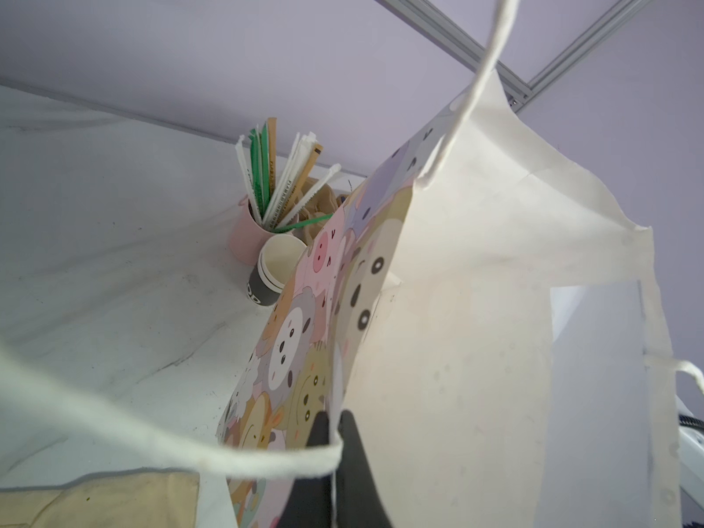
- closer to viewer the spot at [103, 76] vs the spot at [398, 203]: The spot at [398, 203]
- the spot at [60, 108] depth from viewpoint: 46.3 cm
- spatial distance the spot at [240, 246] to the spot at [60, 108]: 36.0 cm
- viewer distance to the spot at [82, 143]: 46.3 cm
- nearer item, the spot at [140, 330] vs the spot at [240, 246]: The spot at [140, 330]
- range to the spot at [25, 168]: 40.5 cm
